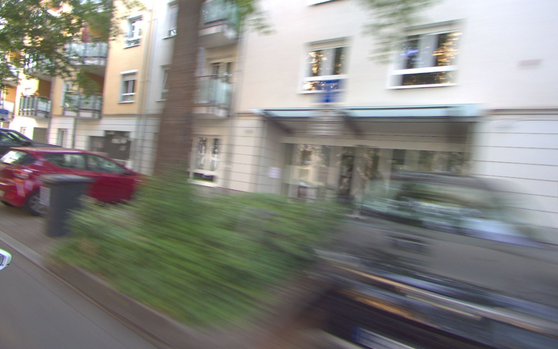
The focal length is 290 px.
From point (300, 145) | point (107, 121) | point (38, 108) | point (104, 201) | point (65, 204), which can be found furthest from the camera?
point (38, 108)

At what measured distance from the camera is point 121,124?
14.9 metres

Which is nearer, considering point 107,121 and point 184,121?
point 184,121

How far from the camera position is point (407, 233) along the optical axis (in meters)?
2.46

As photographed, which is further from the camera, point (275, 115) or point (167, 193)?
point (275, 115)

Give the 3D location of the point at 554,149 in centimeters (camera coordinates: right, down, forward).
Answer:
(591, -67, 617)

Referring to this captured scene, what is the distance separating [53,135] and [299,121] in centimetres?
1869

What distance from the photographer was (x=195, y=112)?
368 centimetres

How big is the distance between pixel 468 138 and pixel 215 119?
28.5 feet

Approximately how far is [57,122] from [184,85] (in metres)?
20.7

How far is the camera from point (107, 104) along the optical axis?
1585 centimetres

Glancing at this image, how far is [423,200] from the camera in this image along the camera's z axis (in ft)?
15.5

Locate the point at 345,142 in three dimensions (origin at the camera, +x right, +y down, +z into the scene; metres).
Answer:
(2.28, -1.34, 10.03)

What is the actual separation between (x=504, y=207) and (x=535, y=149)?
4.39 metres

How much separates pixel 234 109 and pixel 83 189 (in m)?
6.49

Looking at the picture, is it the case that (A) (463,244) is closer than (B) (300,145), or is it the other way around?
(A) (463,244)

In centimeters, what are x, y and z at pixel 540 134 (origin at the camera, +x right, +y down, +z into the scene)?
(573, -101, 631)

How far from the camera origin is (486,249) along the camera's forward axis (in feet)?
7.25

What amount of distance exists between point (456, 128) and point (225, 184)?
7.56m

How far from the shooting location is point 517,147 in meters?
6.51

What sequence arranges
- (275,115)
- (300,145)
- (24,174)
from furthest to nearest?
(300,145), (275,115), (24,174)

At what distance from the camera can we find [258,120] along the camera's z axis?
10343mm

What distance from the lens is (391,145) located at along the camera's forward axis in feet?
30.2
